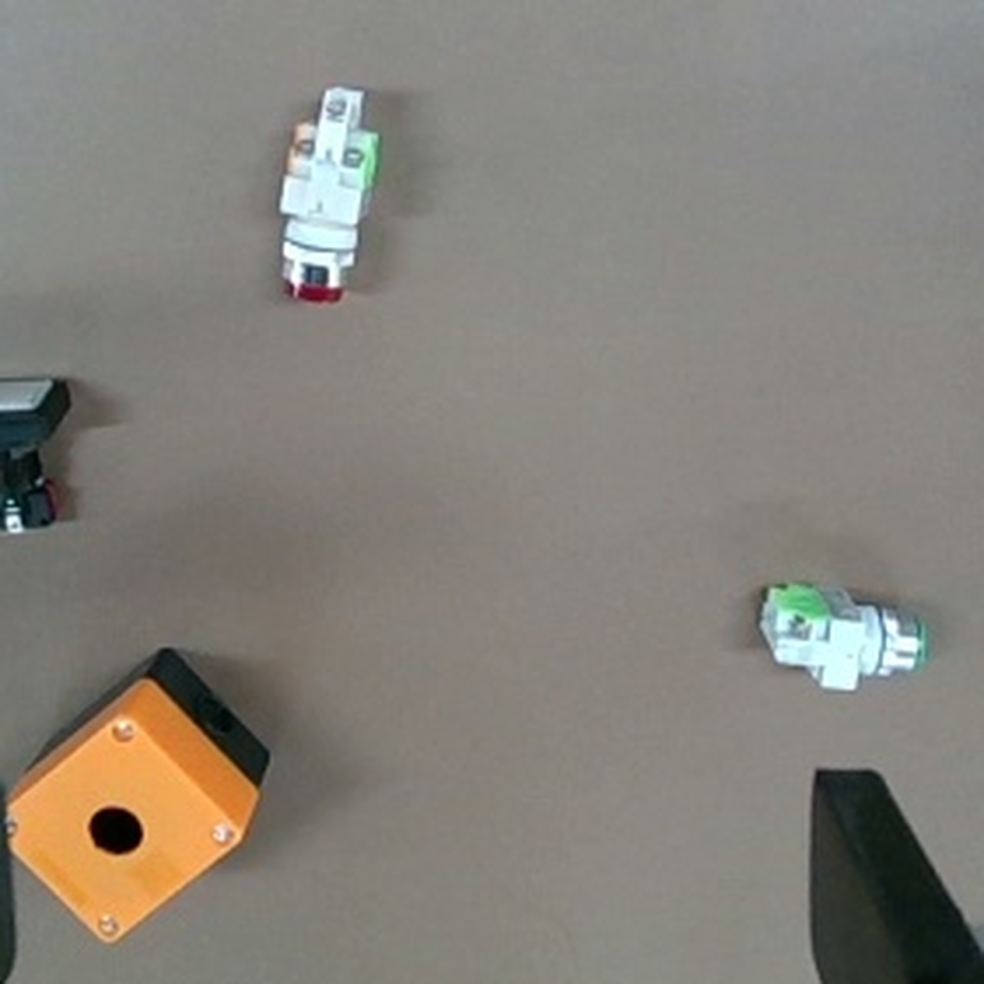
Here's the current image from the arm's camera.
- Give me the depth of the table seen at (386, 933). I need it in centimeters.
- 61.1 cm
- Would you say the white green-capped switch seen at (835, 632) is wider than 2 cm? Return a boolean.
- True
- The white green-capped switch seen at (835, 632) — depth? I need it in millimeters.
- 544 mm
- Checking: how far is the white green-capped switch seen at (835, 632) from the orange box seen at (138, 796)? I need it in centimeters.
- 28.2 cm
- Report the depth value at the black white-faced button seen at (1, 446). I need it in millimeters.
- 535 mm
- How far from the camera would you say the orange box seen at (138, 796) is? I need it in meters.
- 0.527 m
